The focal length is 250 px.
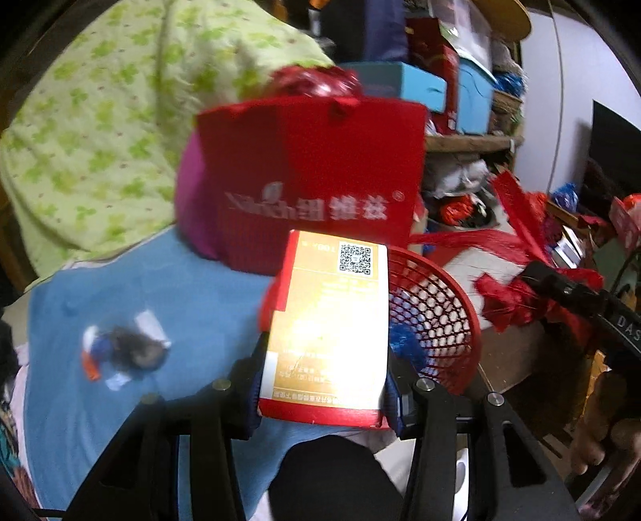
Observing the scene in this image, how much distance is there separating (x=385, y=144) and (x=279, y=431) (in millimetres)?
369

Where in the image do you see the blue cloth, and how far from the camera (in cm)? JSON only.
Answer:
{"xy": [192, 305], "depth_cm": 43.1}

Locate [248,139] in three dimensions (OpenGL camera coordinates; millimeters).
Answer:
(-89, 169, -266)

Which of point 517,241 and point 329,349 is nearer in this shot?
point 329,349

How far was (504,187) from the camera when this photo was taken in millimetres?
162

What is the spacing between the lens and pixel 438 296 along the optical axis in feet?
0.968

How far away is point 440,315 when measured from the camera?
284 millimetres

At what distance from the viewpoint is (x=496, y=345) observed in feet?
1.740

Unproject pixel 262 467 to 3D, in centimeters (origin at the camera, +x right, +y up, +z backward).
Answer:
(-6.8, -22.8, -21.8)

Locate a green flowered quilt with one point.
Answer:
[100,120]

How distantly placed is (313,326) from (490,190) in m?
1.502

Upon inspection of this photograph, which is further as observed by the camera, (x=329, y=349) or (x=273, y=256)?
(x=273, y=256)

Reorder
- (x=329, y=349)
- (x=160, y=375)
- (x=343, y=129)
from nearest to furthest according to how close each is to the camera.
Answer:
1. (x=329, y=349)
2. (x=343, y=129)
3. (x=160, y=375)

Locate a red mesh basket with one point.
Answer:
(440, 316)

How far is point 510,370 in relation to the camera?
46.2 centimetres

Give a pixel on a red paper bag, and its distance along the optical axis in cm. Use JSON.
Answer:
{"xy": [317, 180], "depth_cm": 29.4}

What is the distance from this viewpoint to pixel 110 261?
2.020ft

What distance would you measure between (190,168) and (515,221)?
0.612 metres

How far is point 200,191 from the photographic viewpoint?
460 mm

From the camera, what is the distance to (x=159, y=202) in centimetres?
77.6

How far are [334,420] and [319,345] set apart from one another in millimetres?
29
